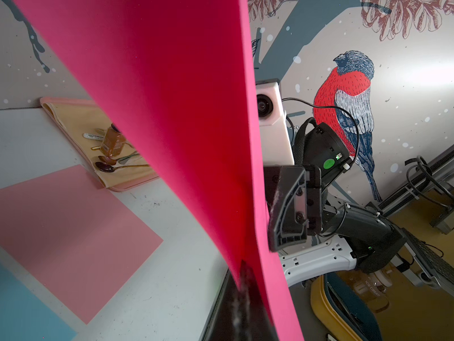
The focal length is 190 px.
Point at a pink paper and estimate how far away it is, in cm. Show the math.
Pixel: (57, 220)
Edges: (17, 184), (124, 282)
Apparent size = sqrt((124 - 17)^2 + (282 - 184)^2) = 145 px
Real size ≈ 29.5 cm
Distance = focal length * real size / apparent size = 190 * 29.5 / 145 = 38.7 cm
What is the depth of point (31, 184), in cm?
41.3
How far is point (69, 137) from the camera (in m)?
0.54
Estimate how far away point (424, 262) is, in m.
0.49
